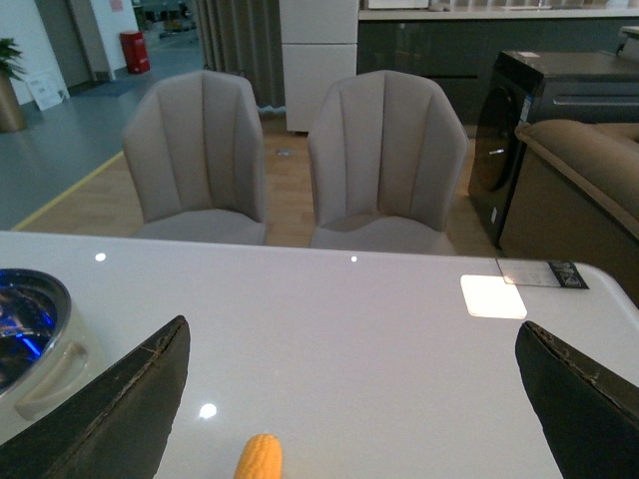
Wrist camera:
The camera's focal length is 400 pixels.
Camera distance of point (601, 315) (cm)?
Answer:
about 61.9 cm
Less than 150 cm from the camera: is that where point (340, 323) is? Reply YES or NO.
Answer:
YES
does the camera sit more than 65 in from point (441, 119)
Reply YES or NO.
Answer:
NO
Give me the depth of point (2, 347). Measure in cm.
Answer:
about 46.8 cm
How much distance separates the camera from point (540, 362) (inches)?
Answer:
about 3.6 in
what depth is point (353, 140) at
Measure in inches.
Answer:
about 48.0 in
